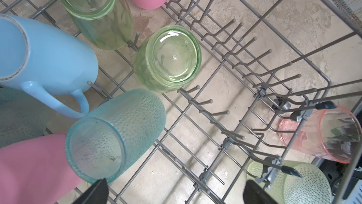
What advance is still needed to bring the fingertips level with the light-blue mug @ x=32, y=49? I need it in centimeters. Something like 9.1 cm.
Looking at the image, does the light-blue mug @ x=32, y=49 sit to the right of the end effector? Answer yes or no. no
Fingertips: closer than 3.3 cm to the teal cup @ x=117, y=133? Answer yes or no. no
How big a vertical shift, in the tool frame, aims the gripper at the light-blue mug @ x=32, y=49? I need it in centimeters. About 6.1 cm up.
